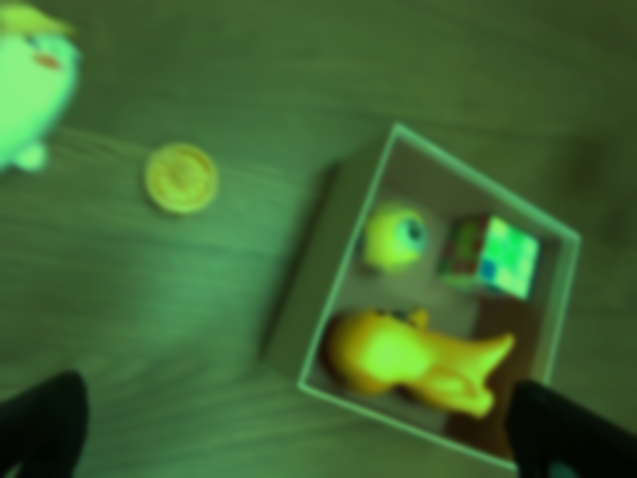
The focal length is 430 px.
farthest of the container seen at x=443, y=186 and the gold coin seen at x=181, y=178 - The container.
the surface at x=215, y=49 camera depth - 0.358 metres.
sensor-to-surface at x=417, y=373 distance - 0.326 metres.
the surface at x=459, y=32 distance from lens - 0.464 metres.
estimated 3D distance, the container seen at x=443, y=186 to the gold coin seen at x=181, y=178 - 0.210 metres.
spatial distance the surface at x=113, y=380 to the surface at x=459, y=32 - 0.467 metres.
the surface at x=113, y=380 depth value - 0.301 metres.
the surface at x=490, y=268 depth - 0.367 metres.
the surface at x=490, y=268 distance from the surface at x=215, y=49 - 0.295 metres.
